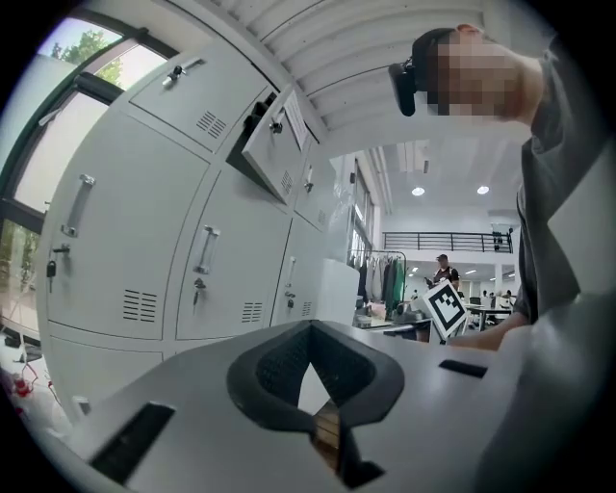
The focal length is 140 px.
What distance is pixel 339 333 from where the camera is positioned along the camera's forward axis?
0.085 metres

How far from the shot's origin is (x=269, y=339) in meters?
0.077

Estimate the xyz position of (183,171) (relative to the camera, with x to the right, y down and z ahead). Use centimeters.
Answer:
(-27.3, -16.6, 24.6)

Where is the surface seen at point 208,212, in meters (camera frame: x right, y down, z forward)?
(-0.232, -0.081, 0.304)

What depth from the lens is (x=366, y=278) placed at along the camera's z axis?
2.108 metres

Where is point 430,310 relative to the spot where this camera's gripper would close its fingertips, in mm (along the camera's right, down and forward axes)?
(153, 30, 36)

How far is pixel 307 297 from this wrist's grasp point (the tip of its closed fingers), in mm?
559

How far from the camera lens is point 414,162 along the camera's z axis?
11.878 feet

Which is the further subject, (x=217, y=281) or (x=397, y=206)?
(x=397, y=206)

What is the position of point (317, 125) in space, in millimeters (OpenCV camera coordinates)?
(124, -1362, 1362)

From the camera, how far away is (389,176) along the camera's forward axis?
446.0 cm

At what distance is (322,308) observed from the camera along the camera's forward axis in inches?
28.09

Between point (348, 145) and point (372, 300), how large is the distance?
2119 millimetres

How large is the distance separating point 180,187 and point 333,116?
1.842 metres

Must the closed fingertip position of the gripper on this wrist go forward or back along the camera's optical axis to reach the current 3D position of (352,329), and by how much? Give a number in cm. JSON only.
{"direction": "back", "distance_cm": 2.0}

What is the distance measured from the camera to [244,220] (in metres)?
0.390

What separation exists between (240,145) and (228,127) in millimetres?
64

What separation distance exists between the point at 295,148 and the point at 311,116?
1.258 metres

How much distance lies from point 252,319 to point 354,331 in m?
0.414

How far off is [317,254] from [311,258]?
0.171ft

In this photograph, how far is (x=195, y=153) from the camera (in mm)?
261

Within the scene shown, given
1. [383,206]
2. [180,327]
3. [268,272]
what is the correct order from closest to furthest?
[180,327]
[268,272]
[383,206]

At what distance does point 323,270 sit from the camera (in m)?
0.763

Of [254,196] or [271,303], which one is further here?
[271,303]

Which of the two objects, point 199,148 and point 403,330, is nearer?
point 403,330

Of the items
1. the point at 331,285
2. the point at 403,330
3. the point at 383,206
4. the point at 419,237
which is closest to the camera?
the point at 403,330

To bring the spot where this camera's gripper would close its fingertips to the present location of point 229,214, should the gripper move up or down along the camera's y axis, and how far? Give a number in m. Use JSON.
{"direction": "up", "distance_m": 0.138}
